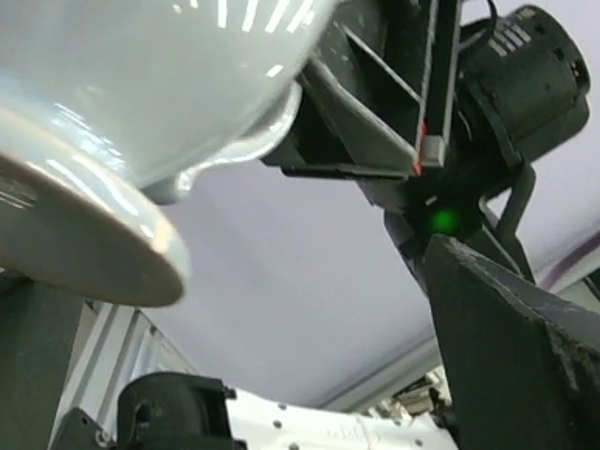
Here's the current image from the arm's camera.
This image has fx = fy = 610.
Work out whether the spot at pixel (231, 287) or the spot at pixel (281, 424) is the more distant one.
the spot at pixel (231, 287)
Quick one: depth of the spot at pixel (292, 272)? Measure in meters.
0.730 m
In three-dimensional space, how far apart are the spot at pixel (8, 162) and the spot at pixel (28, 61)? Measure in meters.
0.018 m
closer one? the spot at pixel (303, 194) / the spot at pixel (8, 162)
the spot at pixel (8, 162)
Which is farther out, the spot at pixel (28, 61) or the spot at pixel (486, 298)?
the spot at pixel (486, 298)
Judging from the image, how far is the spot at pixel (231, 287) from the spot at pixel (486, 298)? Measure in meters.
0.635 m
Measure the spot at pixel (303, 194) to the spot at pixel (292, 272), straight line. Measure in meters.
0.098 m
